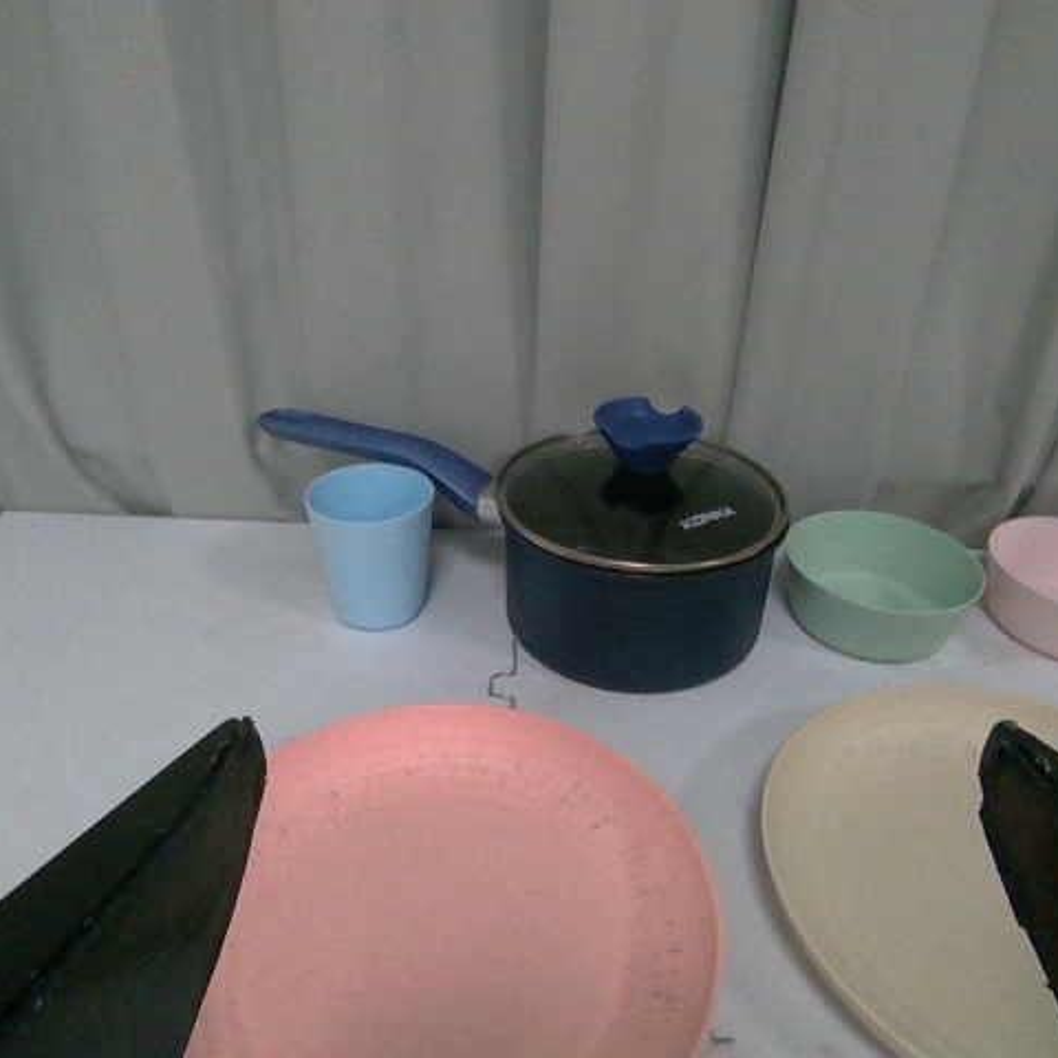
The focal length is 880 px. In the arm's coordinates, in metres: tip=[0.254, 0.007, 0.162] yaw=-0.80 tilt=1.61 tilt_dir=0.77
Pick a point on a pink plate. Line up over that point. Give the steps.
Pink plate: pixel (461, 895)
Where the gripper would land: below the image
Error right in the image: about -0.027 m
Error up in the image: about 0.186 m
Image right, in the arm's axes = (cos(yaw), sin(yaw)) = (cos(-0.80), sin(-0.80)) = (0.697, -0.717)
Image up, in the arm's axes = (-sin(yaw), cos(yaw)) = (0.717, 0.697)
Move = error right * image right + error up * image up = -0.027 * (0.697, -0.717) + 0.186 * (0.717, 0.697) = (0.115, 0.149) m
Goal = tip + move = (0.254, 0.007) + (0.115, 0.149) = (0.369, 0.156) m
Distance to move = sqrt(0.115^2 + 0.149^2) = 0.188 m
Lined up before moving (within 0.02 m)? 0.188 >= 0.02, so no
